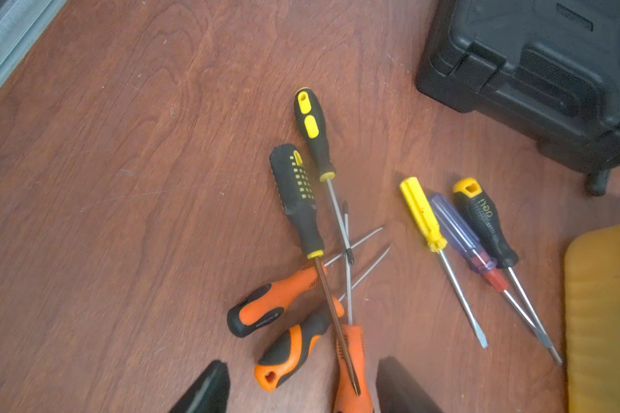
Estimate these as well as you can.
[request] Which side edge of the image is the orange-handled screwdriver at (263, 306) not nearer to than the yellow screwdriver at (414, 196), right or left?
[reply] Right
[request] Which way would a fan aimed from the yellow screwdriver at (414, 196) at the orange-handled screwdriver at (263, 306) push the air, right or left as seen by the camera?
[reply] Left
